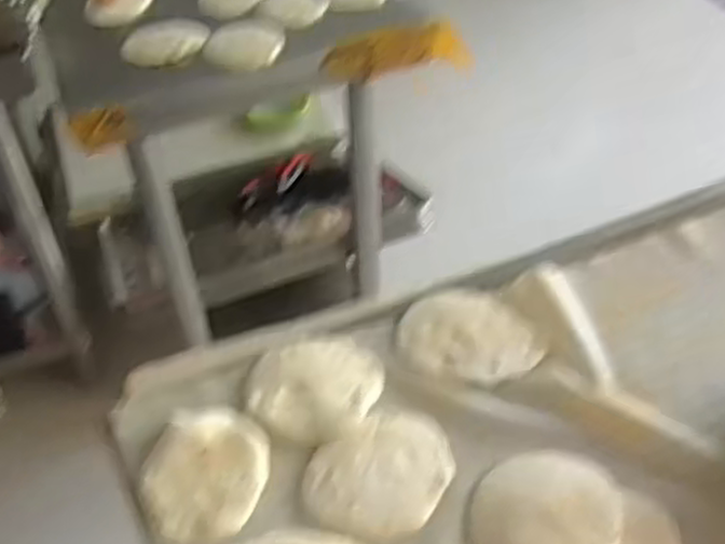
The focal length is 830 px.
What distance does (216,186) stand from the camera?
1796mm

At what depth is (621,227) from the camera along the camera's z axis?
2.452 feet

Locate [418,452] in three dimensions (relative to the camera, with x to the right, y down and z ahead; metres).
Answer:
(0.037, 0.123, 0.573)

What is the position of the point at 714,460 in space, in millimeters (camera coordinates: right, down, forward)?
(234, 126, 579)

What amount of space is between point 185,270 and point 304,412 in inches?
28.92

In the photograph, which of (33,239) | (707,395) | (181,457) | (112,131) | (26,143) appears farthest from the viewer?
(26,143)

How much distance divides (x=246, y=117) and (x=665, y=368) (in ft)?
4.193

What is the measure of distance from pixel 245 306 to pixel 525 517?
1.173 m

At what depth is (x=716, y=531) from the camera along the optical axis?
562mm

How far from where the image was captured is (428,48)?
1086 mm

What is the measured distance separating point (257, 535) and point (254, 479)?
4.2 centimetres

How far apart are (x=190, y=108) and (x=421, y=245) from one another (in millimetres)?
587

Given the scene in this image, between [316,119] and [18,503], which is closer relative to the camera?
[18,503]

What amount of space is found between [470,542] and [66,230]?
1.385 metres

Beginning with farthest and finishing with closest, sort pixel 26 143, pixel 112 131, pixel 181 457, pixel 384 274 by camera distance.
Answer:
pixel 26 143 > pixel 384 274 > pixel 112 131 > pixel 181 457

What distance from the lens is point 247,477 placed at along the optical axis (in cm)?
55.5

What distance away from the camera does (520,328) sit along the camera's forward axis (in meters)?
0.644

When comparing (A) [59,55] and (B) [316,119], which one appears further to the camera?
(B) [316,119]

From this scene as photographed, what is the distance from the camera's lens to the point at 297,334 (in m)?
0.651

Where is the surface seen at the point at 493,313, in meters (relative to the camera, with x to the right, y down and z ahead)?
(0.100, 0.032, 0.655)

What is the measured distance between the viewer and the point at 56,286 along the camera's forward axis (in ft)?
4.574

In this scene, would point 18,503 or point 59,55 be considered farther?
point 18,503

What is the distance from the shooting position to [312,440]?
578 mm
